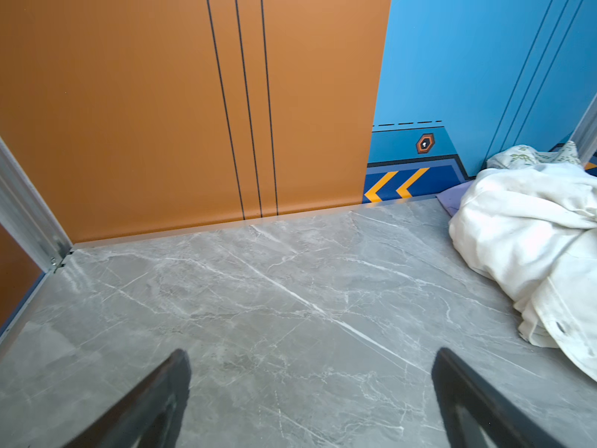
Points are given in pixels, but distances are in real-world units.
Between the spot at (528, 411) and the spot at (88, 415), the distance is 0.46 m.
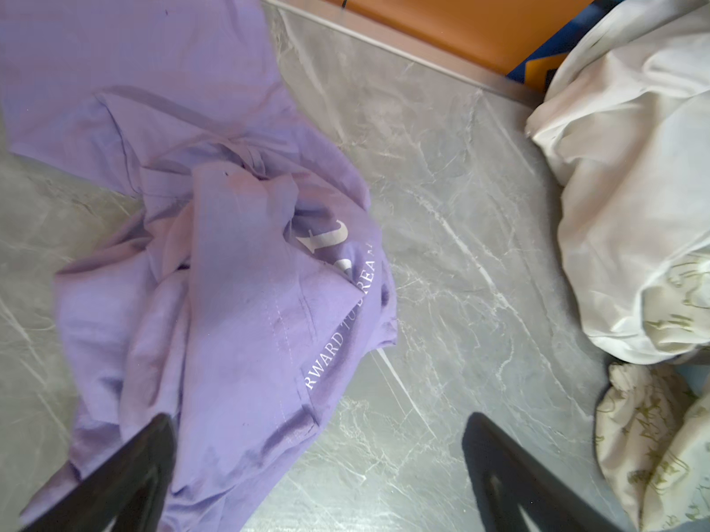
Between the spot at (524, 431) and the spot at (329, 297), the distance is 0.25 m.
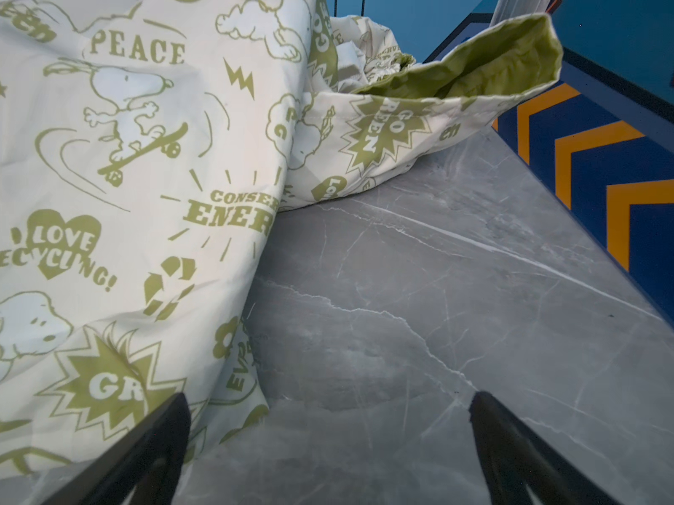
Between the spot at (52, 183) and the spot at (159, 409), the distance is 0.12 m.
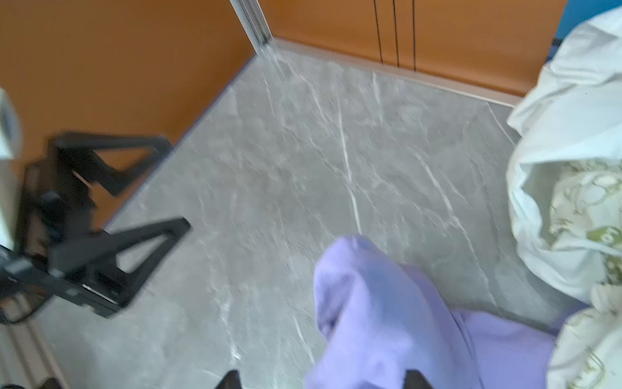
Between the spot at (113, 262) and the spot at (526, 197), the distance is 0.39 m.
